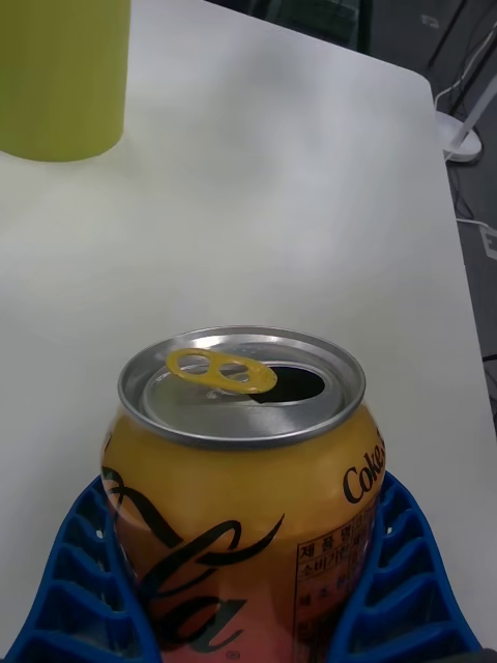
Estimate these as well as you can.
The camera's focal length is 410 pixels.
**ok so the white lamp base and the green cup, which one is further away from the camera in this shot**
white lamp base

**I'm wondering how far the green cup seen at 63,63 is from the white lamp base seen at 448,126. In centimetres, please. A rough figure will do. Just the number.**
260

